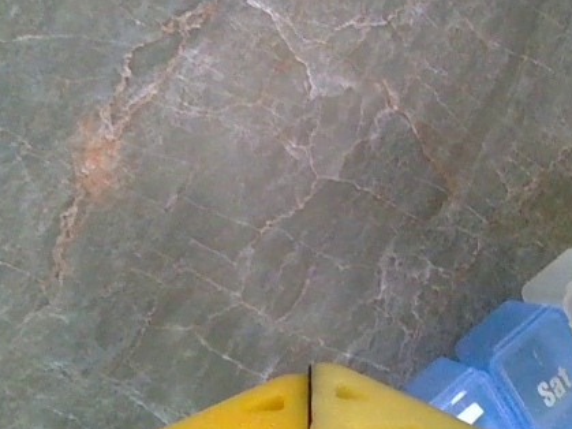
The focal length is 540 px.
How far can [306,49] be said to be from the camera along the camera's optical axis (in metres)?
0.153

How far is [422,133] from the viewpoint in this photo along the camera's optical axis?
0.527ft

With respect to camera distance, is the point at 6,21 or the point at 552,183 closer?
the point at 6,21

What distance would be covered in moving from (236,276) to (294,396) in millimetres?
71

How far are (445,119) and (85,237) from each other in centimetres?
10.9

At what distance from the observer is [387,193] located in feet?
0.517

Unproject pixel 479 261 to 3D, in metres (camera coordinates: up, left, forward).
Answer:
(-0.015, -0.060, 0.164)

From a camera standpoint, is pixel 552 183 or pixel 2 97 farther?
pixel 552 183

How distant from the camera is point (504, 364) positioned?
0.460 ft

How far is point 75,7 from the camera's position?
0.138 metres

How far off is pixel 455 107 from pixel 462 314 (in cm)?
6.4

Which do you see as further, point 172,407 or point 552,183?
point 552,183

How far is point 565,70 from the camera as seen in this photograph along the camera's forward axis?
0.174m

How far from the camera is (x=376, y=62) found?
0.158 m

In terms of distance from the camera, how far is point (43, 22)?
0.136 meters

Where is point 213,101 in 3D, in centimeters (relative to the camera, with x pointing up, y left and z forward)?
(3.1, 2.0, 14.6)

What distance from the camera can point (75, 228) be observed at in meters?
0.137

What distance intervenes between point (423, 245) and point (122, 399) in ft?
0.306

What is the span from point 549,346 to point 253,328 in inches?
3.17

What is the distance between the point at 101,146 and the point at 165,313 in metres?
0.046

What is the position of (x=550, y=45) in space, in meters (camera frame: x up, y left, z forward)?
(0.056, -0.089, 0.173)
